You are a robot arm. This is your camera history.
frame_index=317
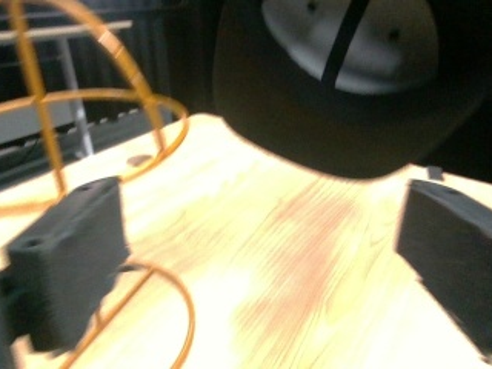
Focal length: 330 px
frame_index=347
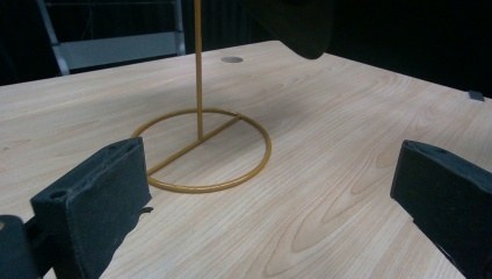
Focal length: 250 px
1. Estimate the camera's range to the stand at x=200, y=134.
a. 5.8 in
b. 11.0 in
b
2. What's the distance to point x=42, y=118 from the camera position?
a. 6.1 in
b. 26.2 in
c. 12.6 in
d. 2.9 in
c
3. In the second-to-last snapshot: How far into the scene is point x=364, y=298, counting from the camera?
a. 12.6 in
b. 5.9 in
a
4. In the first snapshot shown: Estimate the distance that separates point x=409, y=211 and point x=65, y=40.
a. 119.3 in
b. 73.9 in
b
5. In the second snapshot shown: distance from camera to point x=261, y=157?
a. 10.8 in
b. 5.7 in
a
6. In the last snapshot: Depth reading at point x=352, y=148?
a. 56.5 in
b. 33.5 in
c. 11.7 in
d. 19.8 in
c
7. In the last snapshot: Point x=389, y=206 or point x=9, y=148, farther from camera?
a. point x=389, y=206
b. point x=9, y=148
b
